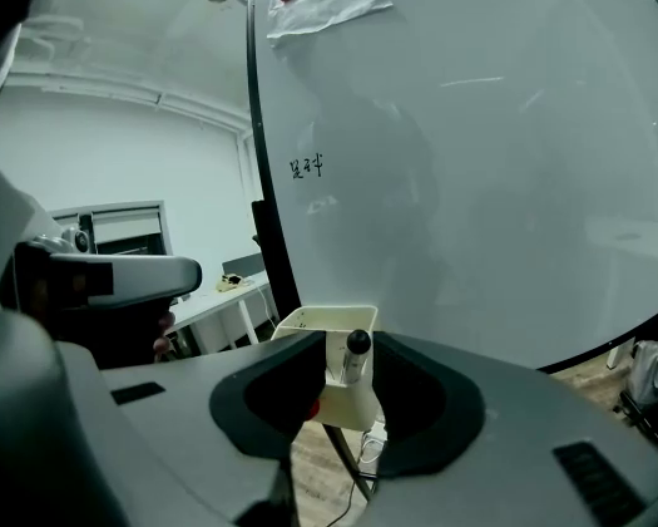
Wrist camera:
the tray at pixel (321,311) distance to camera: 26.2 cm
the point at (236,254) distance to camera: 227.7 cm
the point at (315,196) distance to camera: 22.8 cm
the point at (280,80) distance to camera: 20.2 cm
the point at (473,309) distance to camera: 18.4 cm
